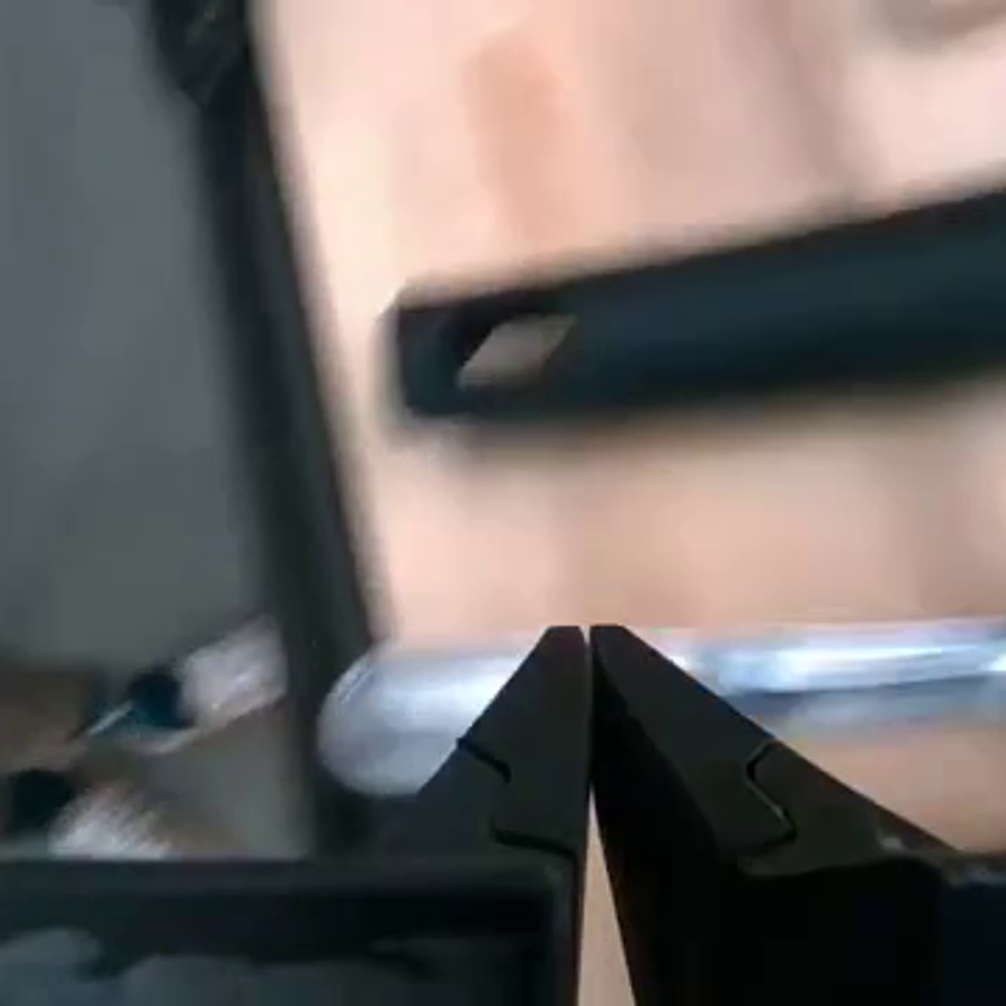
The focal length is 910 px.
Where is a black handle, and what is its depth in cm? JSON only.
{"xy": [859, 294], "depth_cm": 12.3}
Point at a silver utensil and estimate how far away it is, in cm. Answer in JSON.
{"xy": [803, 672], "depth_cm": 12.2}
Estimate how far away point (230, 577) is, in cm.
104.5
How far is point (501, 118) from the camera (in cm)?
16.4
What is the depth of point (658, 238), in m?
0.15
